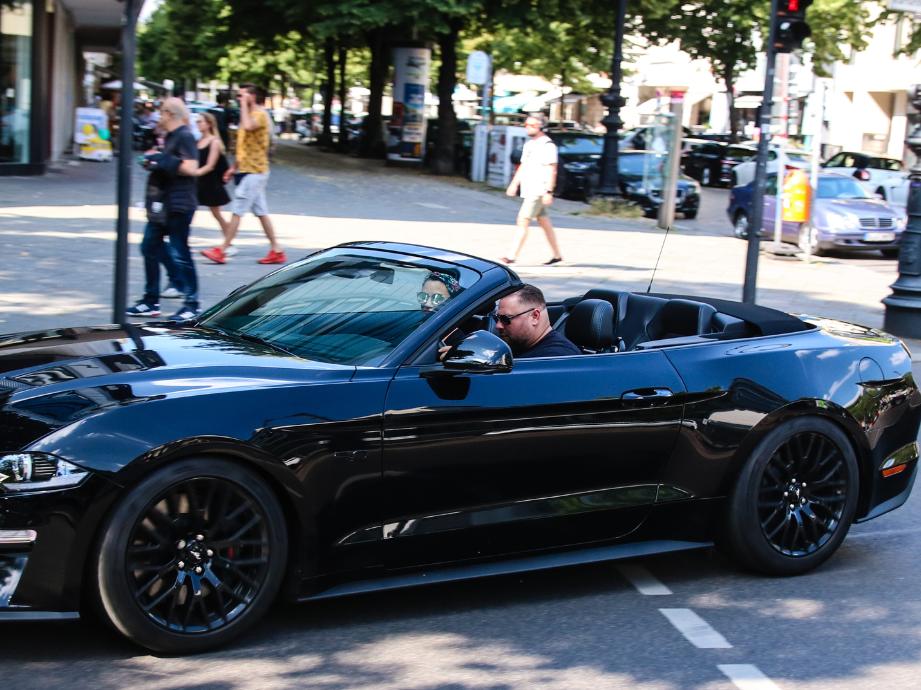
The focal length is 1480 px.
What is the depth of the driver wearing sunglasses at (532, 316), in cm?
575.4
